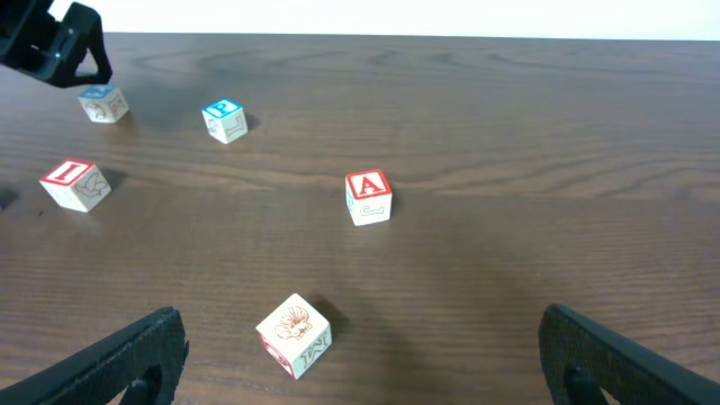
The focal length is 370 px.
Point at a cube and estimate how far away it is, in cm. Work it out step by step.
Pixel: (368, 192)
Endpoints: (363, 171), (373, 221)
Span in the image = sqrt((373 - 363)^2 + (221 - 171)^2) = 51 px
Physical span ≈ 4.1 cm
Depth = focal length * physical span / span in the image = 370 * 4.1 / 51 = 29.7 cm
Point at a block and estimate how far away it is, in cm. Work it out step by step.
Pixel: (294, 331)
Endpoints: (273, 312), (318, 357)
Span in the image = sqrt((318 - 273)^2 + (357 - 312)^2) = 64 px
Physical span ≈ 3.8 cm
Depth = focal length * physical span / span in the image = 370 * 3.8 / 64 = 22.0 cm
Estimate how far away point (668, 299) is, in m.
0.25
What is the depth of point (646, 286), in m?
0.26
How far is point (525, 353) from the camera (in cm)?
22.3
